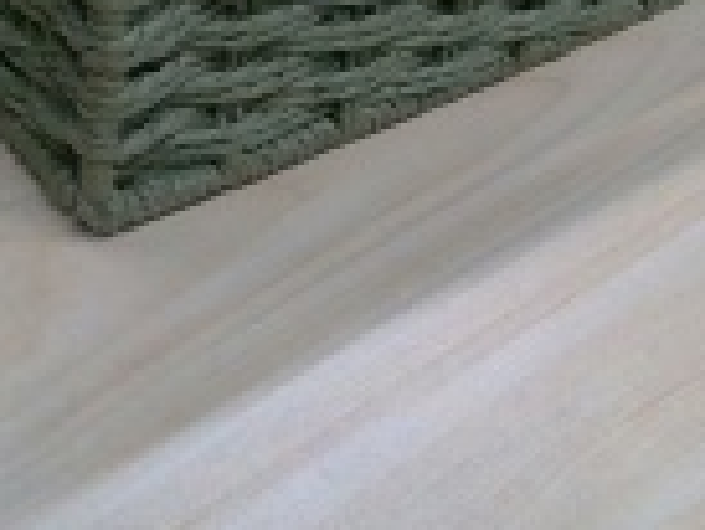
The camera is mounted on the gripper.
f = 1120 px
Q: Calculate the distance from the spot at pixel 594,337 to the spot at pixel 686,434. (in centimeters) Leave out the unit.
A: 2.5
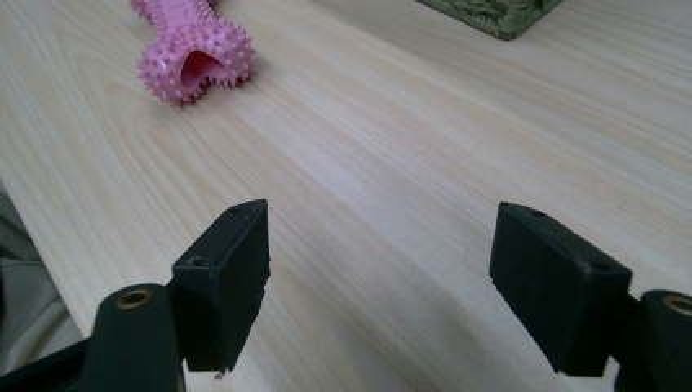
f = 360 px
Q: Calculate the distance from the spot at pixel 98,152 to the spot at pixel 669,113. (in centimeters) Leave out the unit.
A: 27.2
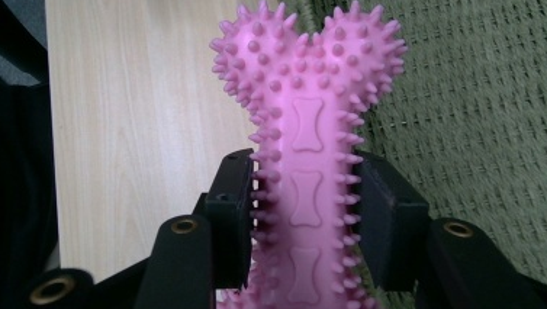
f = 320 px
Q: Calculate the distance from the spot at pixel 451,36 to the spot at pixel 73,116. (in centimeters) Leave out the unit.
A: 36.5
